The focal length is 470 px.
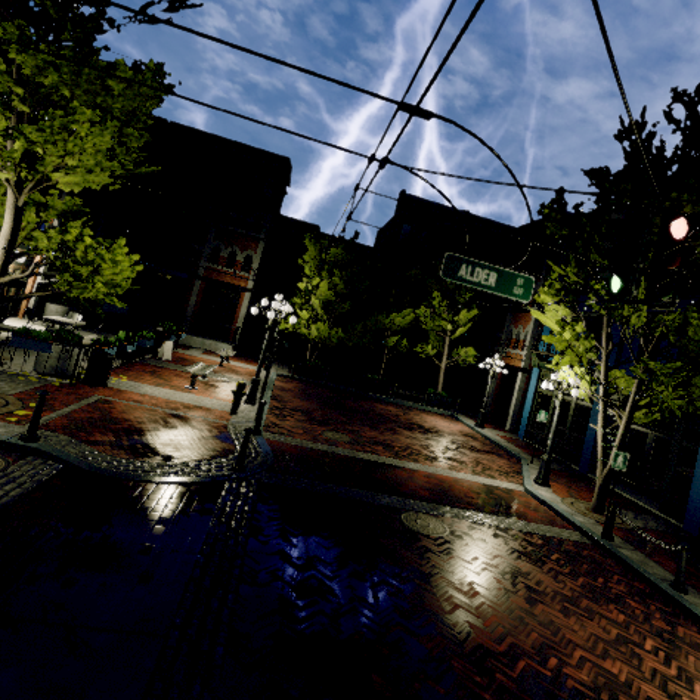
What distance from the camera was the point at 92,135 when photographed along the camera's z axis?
827 centimetres

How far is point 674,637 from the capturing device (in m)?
7.36

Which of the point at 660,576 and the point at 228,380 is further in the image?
the point at 228,380

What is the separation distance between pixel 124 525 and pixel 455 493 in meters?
7.66

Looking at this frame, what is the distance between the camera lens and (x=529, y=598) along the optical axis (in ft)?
24.6

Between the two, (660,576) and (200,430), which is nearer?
(660,576)

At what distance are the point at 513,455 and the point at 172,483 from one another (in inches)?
548

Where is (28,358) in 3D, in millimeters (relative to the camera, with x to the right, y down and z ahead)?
(-9158, 139, 14369)

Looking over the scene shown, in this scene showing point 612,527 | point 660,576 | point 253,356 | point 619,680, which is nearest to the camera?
point 619,680

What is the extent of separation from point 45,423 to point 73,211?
4520 millimetres

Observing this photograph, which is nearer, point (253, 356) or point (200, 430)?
point (200, 430)

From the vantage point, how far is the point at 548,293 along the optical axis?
43.2 feet

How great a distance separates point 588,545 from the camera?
34.5 ft

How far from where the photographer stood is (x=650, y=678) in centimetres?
616

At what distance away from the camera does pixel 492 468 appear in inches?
618

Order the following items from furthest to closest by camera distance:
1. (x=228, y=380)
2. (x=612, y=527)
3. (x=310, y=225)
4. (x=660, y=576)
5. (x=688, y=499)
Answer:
1. (x=310, y=225)
2. (x=228, y=380)
3. (x=688, y=499)
4. (x=612, y=527)
5. (x=660, y=576)

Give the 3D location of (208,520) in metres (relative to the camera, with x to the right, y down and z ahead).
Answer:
(-2.09, 2.52, 7.60)

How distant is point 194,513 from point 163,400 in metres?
6.58

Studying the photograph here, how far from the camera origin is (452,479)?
13.2 m

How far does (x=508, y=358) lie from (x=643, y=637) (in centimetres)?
2069

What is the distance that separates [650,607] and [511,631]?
137 inches

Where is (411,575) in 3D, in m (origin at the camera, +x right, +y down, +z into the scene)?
(0.95, 3.32, 7.38)

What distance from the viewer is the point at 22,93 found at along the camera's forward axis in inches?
313
